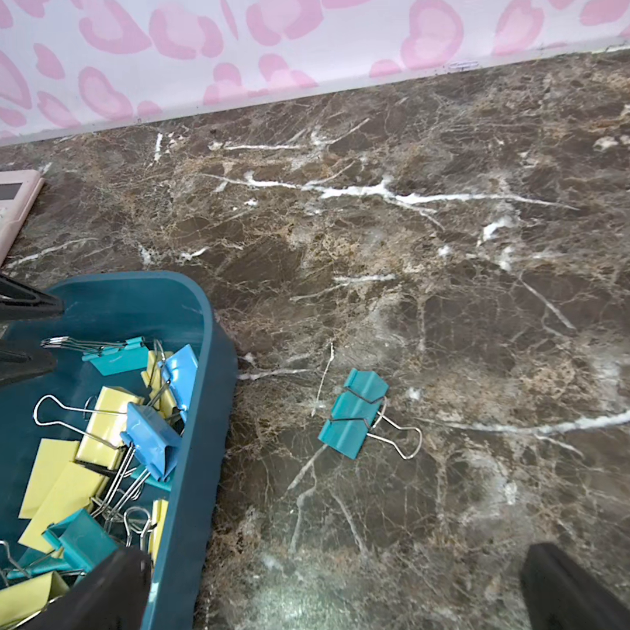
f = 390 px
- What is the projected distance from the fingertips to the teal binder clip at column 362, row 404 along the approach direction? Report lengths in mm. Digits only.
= 143
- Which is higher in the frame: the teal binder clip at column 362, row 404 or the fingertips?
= the teal binder clip at column 362, row 404
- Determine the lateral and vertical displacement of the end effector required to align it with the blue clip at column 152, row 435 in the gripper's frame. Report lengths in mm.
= left 113 / down 71
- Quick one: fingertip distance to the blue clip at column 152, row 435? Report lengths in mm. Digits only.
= 191
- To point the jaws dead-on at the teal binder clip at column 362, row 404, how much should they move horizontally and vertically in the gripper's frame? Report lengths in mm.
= right 19 / down 53
